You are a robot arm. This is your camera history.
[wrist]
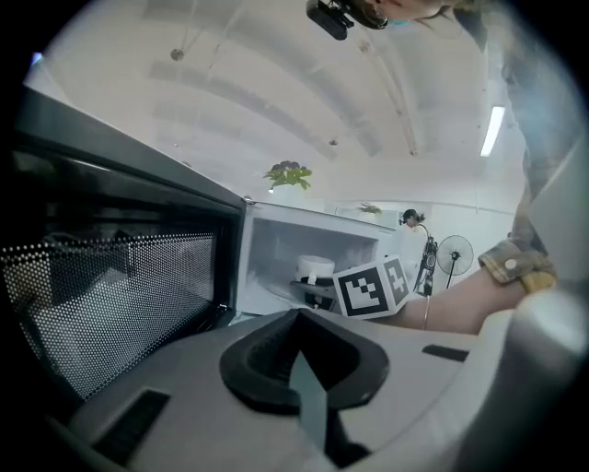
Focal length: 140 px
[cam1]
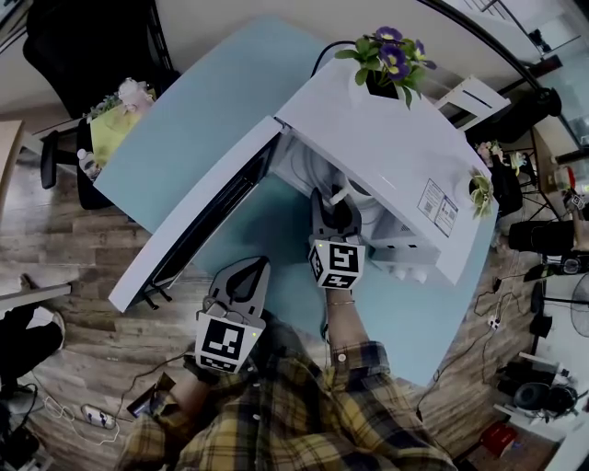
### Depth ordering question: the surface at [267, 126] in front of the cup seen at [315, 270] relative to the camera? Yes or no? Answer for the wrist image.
No.

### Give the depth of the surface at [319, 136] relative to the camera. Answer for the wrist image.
It's 3.11m away.

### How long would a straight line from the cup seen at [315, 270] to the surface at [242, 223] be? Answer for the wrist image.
Around 0.18m.

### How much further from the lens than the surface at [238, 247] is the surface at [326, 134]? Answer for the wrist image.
2.74m more distance.

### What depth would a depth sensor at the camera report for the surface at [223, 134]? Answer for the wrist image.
3.09m or so.

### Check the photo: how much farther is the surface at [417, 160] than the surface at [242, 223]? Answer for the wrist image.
That's about 2.25m.

